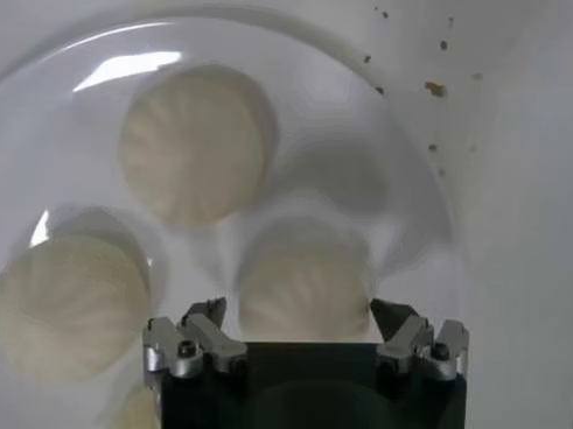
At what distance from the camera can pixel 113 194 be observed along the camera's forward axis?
0.225 metres

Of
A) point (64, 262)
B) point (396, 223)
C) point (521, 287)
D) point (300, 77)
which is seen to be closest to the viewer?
point (64, 262)

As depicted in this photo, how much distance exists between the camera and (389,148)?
0.234 meters

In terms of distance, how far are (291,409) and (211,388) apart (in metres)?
0.030

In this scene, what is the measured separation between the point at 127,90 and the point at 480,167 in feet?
0.766

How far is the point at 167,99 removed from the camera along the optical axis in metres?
0.213

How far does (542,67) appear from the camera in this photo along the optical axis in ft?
0.879

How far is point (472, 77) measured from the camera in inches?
10.28

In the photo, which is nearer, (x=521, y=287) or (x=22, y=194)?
(x=22, y=194)

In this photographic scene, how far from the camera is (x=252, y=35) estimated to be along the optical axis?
213 millimetres

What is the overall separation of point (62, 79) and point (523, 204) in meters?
0.306

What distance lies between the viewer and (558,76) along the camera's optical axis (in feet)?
0.886

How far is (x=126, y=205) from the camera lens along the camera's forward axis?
227mm

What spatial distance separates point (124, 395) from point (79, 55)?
7.96 inches

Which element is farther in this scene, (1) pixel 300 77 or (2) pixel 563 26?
(2) pixel 563 26

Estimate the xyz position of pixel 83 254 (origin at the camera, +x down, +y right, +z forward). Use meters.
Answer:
(0.022, -0.112, 0.209)

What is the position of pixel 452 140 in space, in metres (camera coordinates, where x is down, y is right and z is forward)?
(-0.051, 0.113, 0.262)

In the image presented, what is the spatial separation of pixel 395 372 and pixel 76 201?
7.62 inches

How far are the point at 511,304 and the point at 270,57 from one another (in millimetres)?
240

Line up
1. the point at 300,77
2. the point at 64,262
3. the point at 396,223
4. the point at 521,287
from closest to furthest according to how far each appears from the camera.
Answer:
the point at 64,262
the point at 300,77
the point at 396,223
the point at 521,287

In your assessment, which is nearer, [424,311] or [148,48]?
[148,48]

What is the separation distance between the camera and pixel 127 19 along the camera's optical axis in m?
0.227

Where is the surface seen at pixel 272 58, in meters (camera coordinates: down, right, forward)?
(-0.089, -0.008, 0.218)
